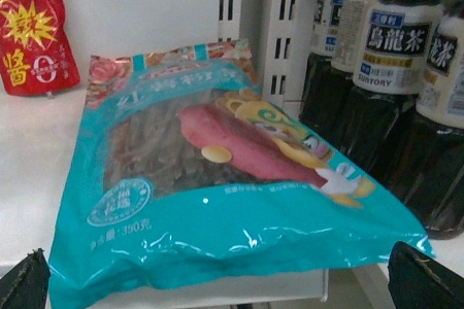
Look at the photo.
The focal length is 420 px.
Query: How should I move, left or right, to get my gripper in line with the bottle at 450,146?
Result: Right
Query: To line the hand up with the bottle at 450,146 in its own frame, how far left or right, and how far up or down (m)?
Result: Right: 0.192 m, down: 0.064 m
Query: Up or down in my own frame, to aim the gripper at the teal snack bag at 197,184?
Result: Down
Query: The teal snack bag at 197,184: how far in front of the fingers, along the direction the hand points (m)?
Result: 0.136 m
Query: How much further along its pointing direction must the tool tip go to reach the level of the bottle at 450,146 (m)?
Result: 0.198 m
